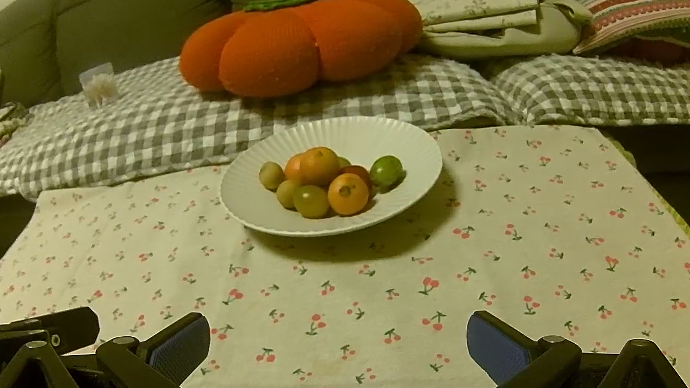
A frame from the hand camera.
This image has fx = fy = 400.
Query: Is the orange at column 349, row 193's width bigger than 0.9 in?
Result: yes
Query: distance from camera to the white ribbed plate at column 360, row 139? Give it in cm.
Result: 43.5 cm
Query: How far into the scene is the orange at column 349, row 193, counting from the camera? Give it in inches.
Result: 12.9 in
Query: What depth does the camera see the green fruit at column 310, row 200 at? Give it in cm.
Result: 34.3 cm
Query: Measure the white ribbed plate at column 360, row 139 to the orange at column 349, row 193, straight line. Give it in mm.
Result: 126 mm
